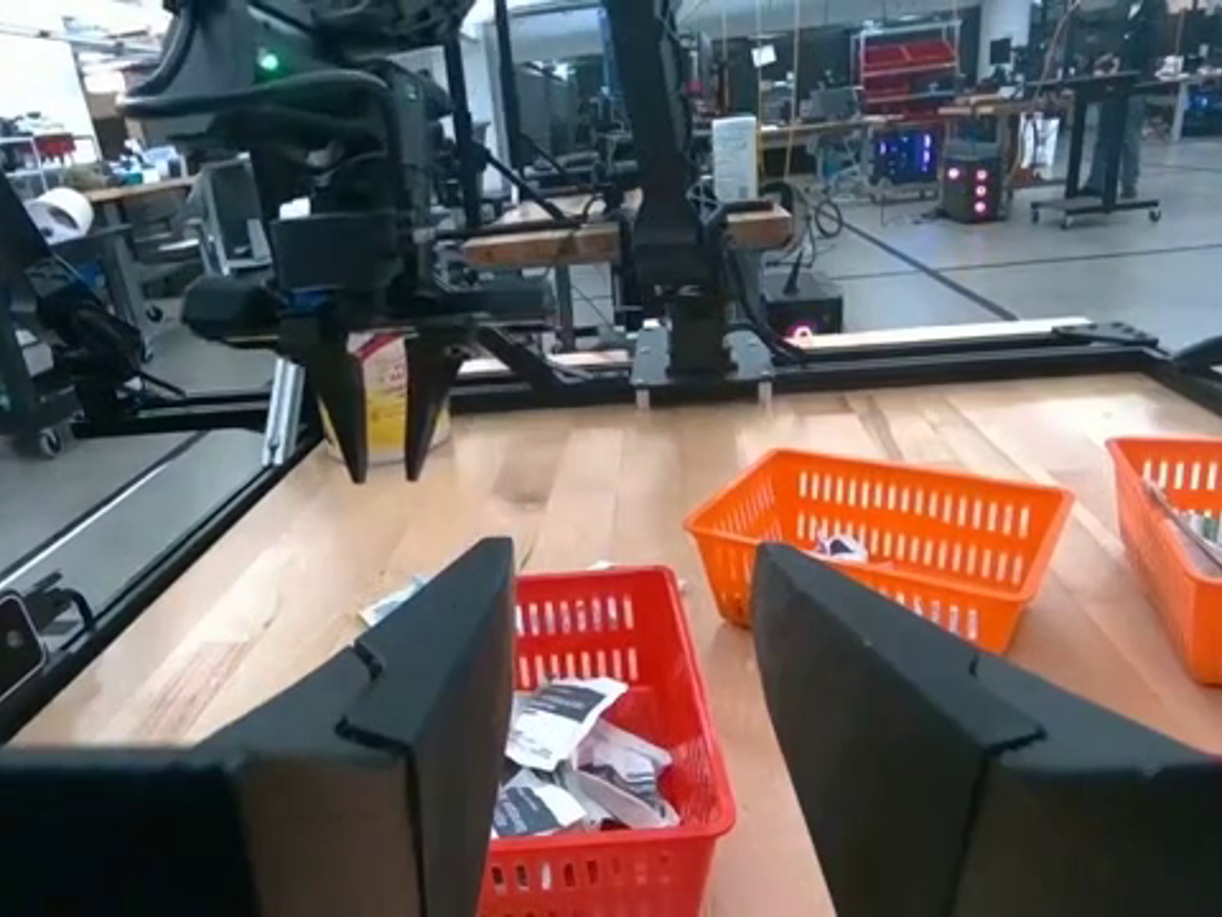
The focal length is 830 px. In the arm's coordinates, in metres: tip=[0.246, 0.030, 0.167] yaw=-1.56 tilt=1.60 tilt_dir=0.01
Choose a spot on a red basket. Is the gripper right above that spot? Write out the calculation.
Red basket: at (599, 620)
Spot straight below the gripper: below the image
Offset right in the image: about -0.003 m
Offset up in the image: about 0.235 m
Image right, in the arm's axes = (cos(yaw), sin(yaw)) = (cos(-1.56), sin(-1.56)) = (0.011, -1.000)
Image up, in the arm's axes = (-sin(yaw), cos(yaw)) = (1.000, 0.011)
Move = offset right * image right + offset up * image up = -0.003 * (0.011, -1.000) + 0.235 * (1.000, 0.011) = (0.235, 0.006) m
Goal = tip + move = (0.246, 0.030) + (0.235, 0.006) = (0.481, 0.036) m
Distance to move = sqrt(0.235^2 + 0.006^2) = 0.235 m
Lined up (within 0.02 m)? 0.235 >= 0.02, so no
